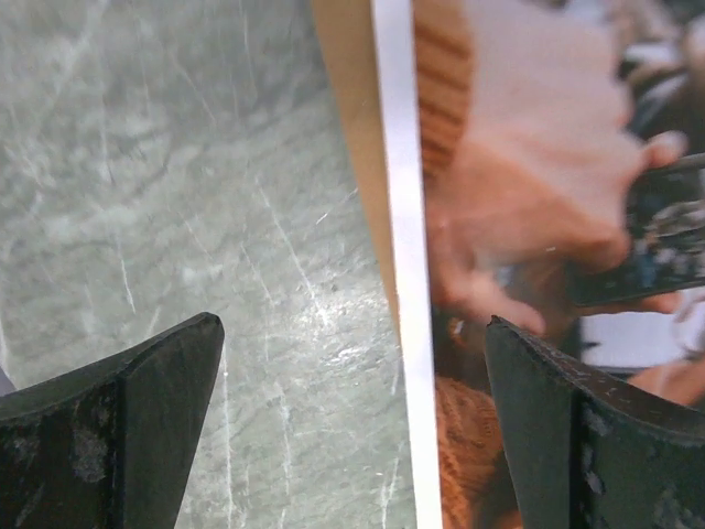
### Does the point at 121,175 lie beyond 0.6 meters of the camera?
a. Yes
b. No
b.

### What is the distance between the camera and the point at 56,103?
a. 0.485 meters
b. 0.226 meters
b.

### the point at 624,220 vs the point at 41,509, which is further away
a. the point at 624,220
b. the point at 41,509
a.

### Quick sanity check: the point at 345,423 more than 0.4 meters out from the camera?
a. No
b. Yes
a.

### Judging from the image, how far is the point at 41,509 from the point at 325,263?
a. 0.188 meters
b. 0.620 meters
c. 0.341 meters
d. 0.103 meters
a.

